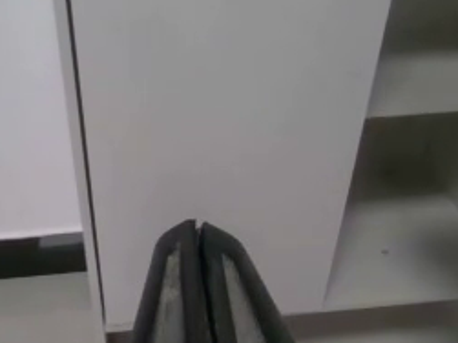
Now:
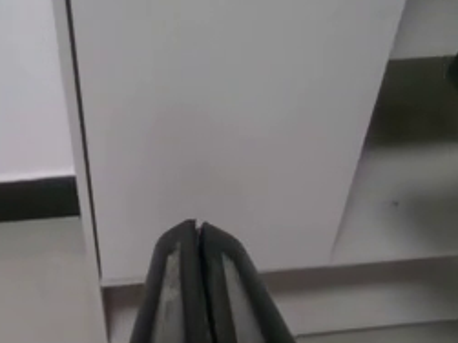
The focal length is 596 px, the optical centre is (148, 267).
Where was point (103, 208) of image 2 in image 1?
[106, 248]
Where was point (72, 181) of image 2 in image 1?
[77, 236]
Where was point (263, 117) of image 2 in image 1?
[253, 170]
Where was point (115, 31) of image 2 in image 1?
[116, 94]
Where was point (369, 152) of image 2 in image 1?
[356, 201]
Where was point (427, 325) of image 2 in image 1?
out of view
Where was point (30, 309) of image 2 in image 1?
out of view
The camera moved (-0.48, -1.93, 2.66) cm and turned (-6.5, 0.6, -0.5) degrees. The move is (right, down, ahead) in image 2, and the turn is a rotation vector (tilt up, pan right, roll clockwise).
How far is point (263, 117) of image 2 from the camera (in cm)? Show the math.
Match in image 1: (253, 170)
Lens distortion: small
Corrected for the turn = (253, 170) rotated by (6.5, -0.6, 0.5) degrees = (250, 100)
Disparity in y = 100 - 117 = -17 px
Pixels from centre = 100 - 267 = -167 px
Depth = (focal length * move down - pixels from centre * move ahead) / disparity = (596 * (-1.93) - (-167) * 2.66) / (-17) = (-1150.28 - (-444.22)) / (-17) = -706.06 / (-17) = 41.5 cm
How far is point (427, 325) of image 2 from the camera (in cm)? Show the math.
Match in image 1: out of view, so can't triangulate
Estimated depth ~ 63.2 cm
